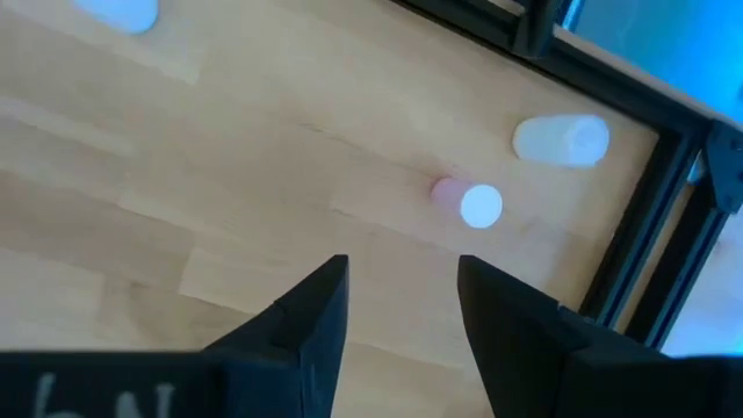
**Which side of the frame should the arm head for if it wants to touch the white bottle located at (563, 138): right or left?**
right

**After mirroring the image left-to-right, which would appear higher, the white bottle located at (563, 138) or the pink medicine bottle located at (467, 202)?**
the white bottle

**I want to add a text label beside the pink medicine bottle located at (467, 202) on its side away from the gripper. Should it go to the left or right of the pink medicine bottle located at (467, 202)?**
right

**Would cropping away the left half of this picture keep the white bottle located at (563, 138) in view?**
yes

